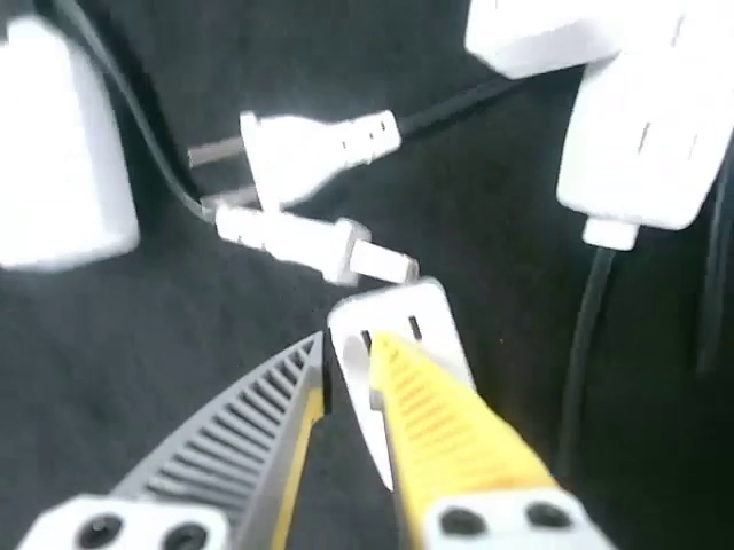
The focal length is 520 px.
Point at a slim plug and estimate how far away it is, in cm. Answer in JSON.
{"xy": [293, 235], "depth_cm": 11.9}
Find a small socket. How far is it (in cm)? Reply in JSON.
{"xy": [401, 315], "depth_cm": 12.7}
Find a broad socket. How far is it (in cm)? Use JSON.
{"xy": [642, 127], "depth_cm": 10.4}
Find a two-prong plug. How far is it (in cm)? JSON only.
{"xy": [315, 140], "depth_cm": 12.2}
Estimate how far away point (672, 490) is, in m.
0.138
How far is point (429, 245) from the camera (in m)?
0.133
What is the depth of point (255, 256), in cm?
13.6
